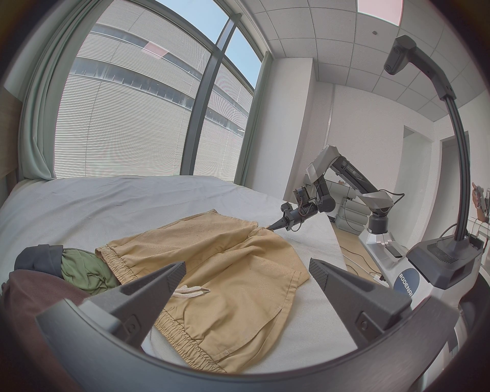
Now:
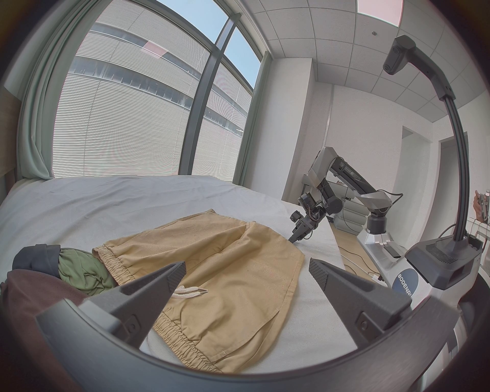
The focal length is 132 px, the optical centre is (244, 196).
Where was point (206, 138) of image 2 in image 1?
[207, 138]
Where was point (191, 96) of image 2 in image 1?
[192, 97]
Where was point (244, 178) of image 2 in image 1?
[246, 178]
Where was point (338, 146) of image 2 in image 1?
[340, 145]
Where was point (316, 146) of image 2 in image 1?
[317, 146]
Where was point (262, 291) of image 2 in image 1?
[264, 290]
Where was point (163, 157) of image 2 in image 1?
[165, 158]
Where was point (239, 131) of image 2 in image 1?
[240, 131]
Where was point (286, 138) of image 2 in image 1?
[288, 138]
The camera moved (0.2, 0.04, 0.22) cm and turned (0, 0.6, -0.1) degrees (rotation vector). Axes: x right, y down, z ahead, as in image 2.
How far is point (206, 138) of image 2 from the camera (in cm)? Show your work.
In image 1: (207, 138)
Lens distortion: small
With the camera's turn undone = (207, 138) rotated by (0, -0.6, 0.1) degrees = (206, 138)
Parallax in x = 206 - 206 = 0 px, too small to triangulate
Depth ≈ 158.1 cm
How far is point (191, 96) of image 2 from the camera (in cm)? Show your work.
In image 1: (192, 97)
Lens distortion: too large to triangulate
Depth ≈ 123.3 cm
